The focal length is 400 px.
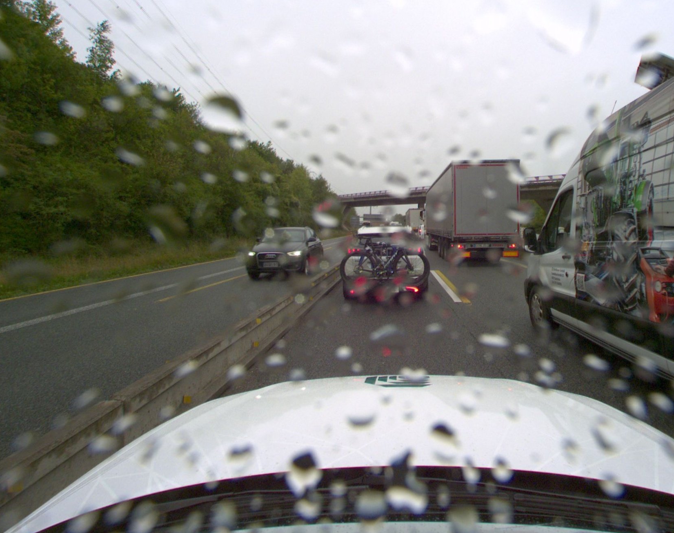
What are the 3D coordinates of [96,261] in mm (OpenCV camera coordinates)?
(-9515, -330, 17705)

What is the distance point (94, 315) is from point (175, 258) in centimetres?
1149

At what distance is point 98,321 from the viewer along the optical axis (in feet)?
24.6

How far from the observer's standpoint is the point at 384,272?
286 inches

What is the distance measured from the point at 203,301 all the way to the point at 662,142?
843 cm

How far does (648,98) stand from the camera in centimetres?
287

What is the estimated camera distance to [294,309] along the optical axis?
263 inches

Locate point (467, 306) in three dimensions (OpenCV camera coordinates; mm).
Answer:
(2469, 733, 7232)

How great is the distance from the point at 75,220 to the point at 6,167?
3.07 m

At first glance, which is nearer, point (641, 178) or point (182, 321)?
point (641, 178)

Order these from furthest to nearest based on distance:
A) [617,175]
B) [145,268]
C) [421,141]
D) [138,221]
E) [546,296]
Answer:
[138,221]
[145,268]
[421,141]
[546,296]
[617,175]

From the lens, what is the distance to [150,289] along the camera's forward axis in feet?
36.6

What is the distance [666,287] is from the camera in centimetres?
264

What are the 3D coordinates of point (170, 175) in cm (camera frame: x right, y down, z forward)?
(-901, -505, 2307)

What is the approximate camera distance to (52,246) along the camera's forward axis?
16.9 metres

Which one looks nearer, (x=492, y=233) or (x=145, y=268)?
(x=492, y=233)

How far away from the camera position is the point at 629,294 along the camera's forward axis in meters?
3.11

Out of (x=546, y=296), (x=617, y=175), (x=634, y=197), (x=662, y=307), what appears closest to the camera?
(x=662, y=307)

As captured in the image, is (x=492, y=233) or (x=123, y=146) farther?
(x=123, y=146)

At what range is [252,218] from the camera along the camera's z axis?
34233mm

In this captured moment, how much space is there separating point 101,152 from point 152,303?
2004 centimetres

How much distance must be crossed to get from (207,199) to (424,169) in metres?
19.6

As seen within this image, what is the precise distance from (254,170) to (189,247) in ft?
77.4
